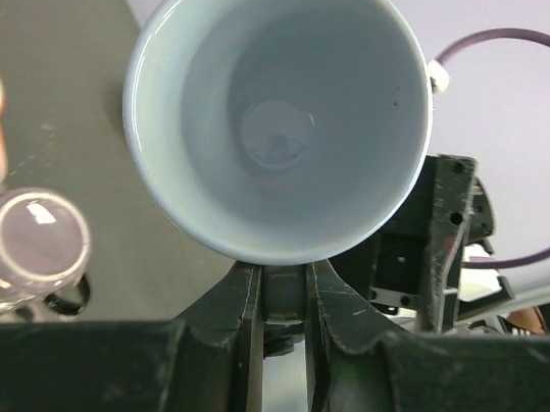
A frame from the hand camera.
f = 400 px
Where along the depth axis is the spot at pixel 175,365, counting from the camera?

That's 1.6 inches.

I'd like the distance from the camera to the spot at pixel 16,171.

I'd estimate 16.0 inches.

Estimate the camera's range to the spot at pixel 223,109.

It's 6.0 inches away.

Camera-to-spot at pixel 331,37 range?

Somewhere near 5.1 inches.

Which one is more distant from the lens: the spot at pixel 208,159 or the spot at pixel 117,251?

The spot at pixel 117,251 is the more distant one.

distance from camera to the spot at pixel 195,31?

Maybe 4.9 inches.

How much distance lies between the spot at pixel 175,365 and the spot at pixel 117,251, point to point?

Approximately 19.2 inches.

